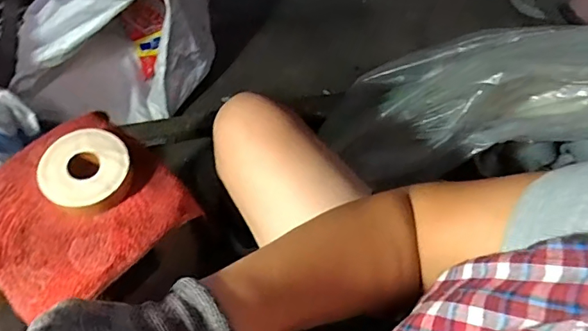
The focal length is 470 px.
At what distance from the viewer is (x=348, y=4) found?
4.773ft

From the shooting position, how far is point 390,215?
35.4 centimetres

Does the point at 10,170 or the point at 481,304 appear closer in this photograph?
the point at 481,304

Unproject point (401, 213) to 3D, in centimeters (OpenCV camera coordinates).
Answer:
(7.8, 3.6, 35.5)

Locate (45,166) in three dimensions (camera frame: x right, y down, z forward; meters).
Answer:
(-0.284, 0.001, 0.515)

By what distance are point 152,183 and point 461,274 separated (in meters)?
0.373

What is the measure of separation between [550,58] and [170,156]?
0.684 m

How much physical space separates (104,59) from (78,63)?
0.199ft

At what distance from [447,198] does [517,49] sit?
364 millimetres

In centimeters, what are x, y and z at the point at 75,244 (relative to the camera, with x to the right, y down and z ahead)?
(-24.3, 8.8, 50.5)

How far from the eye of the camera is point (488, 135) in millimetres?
727

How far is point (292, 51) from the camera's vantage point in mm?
1231

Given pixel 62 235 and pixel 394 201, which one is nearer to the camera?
pixel 394 201

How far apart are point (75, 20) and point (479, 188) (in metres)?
0.770

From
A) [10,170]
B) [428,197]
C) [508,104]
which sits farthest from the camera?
[508,104]

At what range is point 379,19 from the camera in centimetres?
153.2

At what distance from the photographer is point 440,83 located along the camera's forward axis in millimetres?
651

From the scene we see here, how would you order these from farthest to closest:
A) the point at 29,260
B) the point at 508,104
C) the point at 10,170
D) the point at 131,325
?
the point at 508,104 > the point at 10,170 > the point at 29,260 > the point at 131,325

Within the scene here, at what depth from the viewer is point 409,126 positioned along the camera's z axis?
694 mm

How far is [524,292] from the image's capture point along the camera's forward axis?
23.6 centimetres

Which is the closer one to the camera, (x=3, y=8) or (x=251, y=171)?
(x=251, y=171)

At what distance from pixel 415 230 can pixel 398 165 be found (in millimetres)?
395

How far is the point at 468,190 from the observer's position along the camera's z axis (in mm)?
350
